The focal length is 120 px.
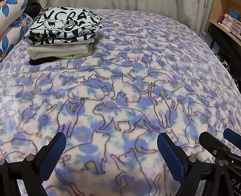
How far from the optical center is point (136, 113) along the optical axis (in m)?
0.293

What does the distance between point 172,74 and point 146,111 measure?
0.224m

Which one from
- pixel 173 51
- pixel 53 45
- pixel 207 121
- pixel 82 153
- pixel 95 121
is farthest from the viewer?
pixel 173 51

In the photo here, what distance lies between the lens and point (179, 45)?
594 millimetres

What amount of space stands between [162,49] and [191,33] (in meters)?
0.629

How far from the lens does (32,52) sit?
1.131 feet

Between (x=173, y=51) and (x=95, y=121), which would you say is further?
(x=173, y=51)

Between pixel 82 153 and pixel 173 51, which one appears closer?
pixel 82 153

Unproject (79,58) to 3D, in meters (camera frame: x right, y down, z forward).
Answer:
(-0.157, -0.156, 0.420)

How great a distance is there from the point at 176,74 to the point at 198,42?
59.5 centimetres

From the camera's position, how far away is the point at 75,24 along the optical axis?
38.8 cm

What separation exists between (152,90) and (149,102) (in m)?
0.048

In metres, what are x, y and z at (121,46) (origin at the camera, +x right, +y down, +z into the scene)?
(0.007, -0.235, 0.497)

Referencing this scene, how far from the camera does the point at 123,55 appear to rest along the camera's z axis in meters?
0.454

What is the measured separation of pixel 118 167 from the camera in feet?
0.649

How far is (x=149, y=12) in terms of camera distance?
3.289 ft

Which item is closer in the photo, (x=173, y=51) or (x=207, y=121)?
(x=207, y=121)

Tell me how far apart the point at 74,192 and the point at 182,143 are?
26.5cm

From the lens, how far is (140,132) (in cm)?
26.0

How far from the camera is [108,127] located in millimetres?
260

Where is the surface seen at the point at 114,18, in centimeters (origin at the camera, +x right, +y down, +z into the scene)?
(-2.9, -61.0, 74.0)

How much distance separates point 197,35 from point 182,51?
1.856 ft

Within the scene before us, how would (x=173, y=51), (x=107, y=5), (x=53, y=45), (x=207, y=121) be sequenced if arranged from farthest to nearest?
(x=107, y=5) > (x=173, y=51) > (x=53, y=45) > (x=207, y=121)
